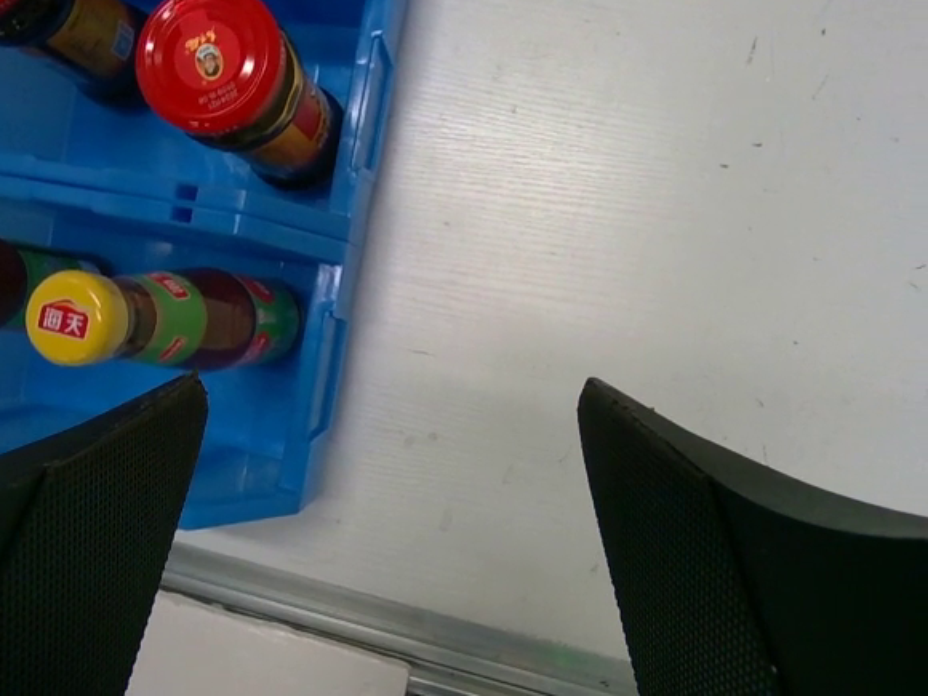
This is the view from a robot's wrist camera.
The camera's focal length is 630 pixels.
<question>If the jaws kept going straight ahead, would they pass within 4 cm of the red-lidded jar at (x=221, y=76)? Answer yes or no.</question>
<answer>no</answer>
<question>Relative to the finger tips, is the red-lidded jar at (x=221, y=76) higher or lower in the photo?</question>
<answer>In the photo, the red-lidded jar at (x=221, y=76) appears higher than the finger tips.</answer>
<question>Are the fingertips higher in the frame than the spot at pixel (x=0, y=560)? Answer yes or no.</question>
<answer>Yes.</answer>
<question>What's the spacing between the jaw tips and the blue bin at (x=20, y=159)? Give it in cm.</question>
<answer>About 27.0 cm from the blue bin at (x=20, y=159).</answer>
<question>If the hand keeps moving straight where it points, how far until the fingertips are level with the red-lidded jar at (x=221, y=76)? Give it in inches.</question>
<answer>6.5 in or so.</answer>
